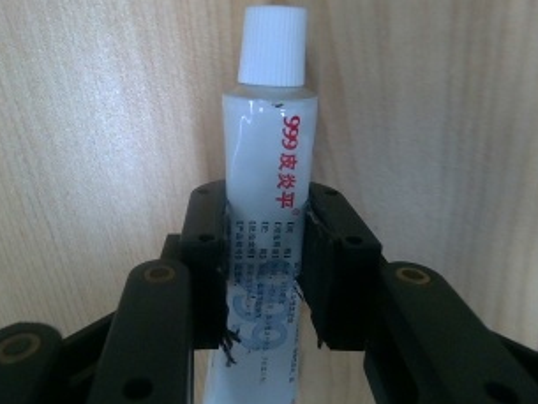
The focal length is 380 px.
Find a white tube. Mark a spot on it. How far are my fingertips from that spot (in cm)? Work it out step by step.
Where the fingertips would meet: at (255, 219), depth ≈ 11.2 cm
White tube: at (269, 112), depth ≈ 7.4 cm
Forward = object depth − fingertip depth = 7.4 − 11.2 = -3.8 cm
Right of the fingertips ≈ 0.0 cm
Down from the fingertips ≈ -2.3 cm
Straight-line distance = √(forward² + right² + down²) = √((-3.8)² + 0.0² + (-2.3)²) = 4.4 cm
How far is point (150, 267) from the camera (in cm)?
7.3
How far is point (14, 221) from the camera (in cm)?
12.2
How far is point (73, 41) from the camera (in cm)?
10.4
